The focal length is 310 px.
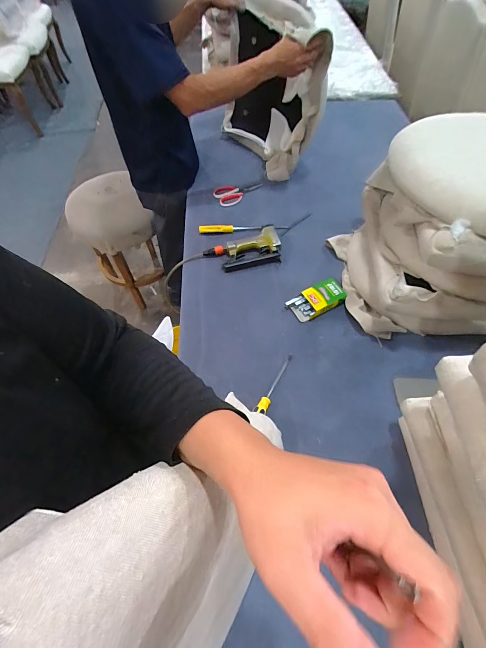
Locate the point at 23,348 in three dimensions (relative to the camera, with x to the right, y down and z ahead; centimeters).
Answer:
(-17.2, 1.9, 24.3)

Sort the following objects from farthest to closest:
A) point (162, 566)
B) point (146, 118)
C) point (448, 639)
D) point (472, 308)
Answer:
point (146, 118) > point (472, 308) > point (162, 566) > point (448, 639)

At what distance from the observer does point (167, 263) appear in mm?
1513

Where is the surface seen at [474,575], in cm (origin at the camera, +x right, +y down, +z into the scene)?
(37.6, 40.9, 50.4)

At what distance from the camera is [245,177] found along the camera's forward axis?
1313 millimetres

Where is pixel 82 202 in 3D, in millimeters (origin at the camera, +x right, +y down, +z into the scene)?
(-736, -558, 1418)

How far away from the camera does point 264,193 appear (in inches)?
44.28

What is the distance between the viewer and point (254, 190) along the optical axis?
1.147 m

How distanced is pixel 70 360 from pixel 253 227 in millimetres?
867

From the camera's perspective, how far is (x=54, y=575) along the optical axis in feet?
0.541

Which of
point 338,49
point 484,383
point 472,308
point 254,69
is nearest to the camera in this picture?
point 484,383

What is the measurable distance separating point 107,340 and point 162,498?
0.187 metres

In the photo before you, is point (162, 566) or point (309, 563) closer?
point (309, 563)

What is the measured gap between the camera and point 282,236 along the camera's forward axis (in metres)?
1.032

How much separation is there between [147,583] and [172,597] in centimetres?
4.9

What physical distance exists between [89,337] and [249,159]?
3.972ft

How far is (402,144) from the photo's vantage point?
2.322 ft

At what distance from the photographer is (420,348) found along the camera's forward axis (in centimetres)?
81.0

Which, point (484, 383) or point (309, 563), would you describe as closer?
point (309, 563)

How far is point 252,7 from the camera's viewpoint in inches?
42.97

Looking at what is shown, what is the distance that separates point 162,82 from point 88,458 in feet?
3.213

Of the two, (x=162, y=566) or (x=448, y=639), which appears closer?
(x=448, y=639)

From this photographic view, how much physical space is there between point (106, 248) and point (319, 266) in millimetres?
944
